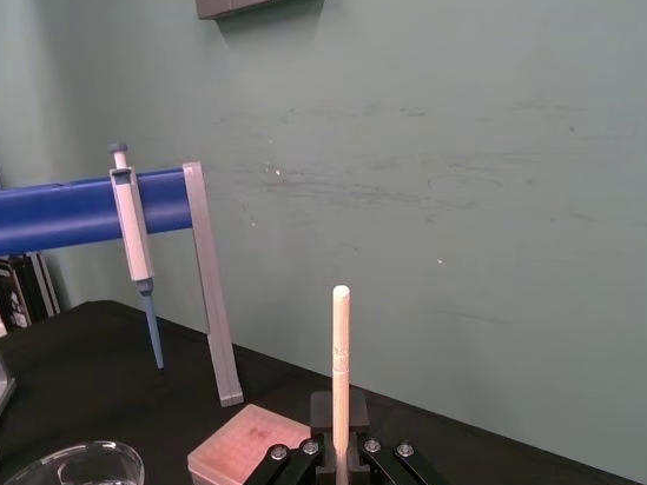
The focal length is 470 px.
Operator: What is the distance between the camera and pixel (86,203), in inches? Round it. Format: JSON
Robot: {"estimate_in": 19}
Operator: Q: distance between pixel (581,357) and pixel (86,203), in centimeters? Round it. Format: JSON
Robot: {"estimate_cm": 68}
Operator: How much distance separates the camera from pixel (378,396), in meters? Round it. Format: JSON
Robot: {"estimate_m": 0.53}
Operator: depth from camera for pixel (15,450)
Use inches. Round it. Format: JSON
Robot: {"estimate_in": 19}
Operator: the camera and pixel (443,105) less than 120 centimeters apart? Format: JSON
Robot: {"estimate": true}
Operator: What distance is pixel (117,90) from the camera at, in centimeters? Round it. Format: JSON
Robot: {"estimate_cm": 110}
